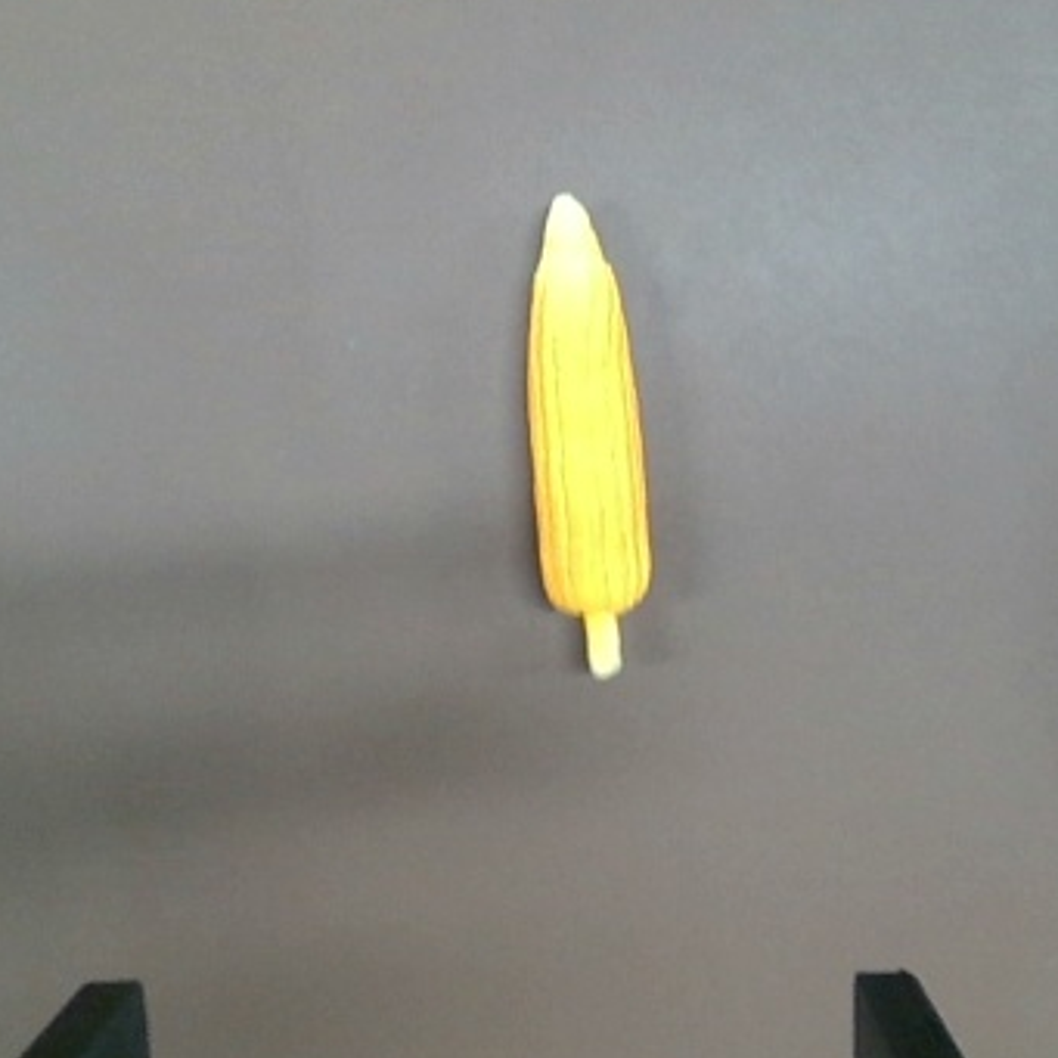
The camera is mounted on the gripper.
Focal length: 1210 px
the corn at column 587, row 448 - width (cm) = 5
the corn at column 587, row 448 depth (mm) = 513
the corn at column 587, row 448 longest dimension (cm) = 21
